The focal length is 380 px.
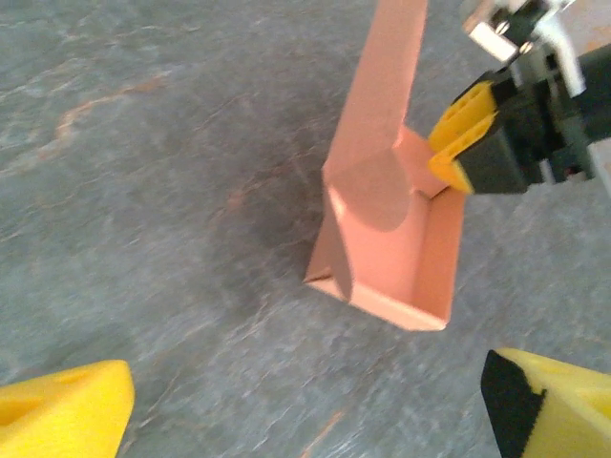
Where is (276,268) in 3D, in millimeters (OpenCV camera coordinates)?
(-18, 28, 270)

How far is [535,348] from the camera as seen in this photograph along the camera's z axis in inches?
14.76

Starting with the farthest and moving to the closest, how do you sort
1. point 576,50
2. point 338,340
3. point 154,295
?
point 576,50, point 338,340, point 154,295

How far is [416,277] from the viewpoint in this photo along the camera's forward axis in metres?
0.324

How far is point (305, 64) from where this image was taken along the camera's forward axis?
0.334 m

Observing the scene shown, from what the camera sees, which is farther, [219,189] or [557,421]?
[219,189]

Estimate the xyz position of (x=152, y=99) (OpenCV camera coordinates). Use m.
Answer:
(-0.103, -0.091, 0.260)

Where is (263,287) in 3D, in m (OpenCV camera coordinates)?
(-0.026, 0.040, 0.261)

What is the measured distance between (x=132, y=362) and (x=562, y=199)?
0.517m

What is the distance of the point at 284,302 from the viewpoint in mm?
265

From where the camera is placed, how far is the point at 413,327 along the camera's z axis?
11.58 inches

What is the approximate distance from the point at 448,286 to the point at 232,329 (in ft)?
0.545

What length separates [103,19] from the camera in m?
0.259

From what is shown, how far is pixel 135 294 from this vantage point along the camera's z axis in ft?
0.732

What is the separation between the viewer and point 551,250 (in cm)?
43.4

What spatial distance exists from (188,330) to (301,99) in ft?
0.681

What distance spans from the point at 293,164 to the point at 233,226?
0.075 metres

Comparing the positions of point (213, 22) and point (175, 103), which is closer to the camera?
point (175, 103)

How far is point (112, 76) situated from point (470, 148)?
246 millimetres

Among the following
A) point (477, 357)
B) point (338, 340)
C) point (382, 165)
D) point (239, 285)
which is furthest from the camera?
point (477, 357)

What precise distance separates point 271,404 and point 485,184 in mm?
211

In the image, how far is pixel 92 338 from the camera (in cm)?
20.8

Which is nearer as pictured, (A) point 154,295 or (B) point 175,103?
(A) point 154,295
